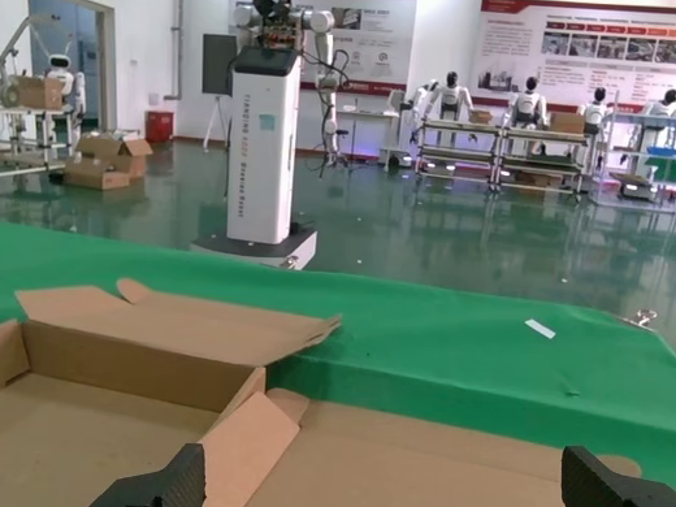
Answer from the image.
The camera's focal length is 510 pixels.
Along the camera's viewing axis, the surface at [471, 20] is 598.2 cm out.
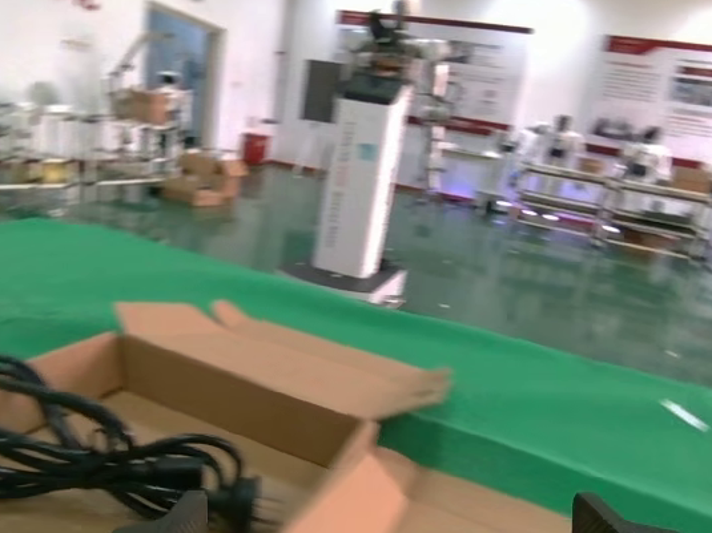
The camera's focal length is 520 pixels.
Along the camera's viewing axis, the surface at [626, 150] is 566.7 cm out.
